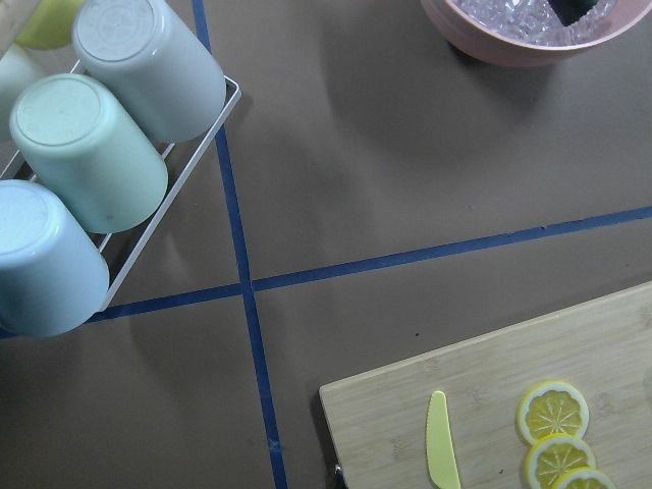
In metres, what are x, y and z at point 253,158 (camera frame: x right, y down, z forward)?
(-0.065, -0.078, 0.417)

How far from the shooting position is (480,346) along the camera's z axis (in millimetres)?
398

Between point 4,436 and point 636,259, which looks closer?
point 4,436

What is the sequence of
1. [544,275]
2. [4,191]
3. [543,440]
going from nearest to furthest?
[4,191], [543,440], [544,275]

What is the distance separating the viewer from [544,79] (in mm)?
434

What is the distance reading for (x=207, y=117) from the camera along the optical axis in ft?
1.064

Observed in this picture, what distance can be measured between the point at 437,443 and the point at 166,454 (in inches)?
8.78

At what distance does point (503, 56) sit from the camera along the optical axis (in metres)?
0.366

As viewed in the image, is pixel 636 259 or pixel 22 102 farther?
pixel 636 259

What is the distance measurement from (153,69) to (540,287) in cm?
35.0

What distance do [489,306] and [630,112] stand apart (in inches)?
8.80

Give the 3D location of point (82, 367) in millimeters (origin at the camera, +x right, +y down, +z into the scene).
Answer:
(-204, 100, 396)

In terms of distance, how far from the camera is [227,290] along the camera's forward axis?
0.406 meters

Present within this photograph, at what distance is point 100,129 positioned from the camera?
26.4 cm

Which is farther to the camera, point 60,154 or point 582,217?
point 582,217

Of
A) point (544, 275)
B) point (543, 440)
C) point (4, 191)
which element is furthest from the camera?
point (544, 275)

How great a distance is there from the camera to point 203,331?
1.319 ft

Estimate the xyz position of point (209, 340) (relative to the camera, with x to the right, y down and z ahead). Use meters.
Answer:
(-0.099, 0.079, 0.401)

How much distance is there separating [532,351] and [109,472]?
1.196 ft

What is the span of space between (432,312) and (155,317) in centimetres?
23.7

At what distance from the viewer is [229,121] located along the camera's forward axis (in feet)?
1.377

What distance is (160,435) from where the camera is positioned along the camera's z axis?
0.393 m

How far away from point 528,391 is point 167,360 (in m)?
0.302
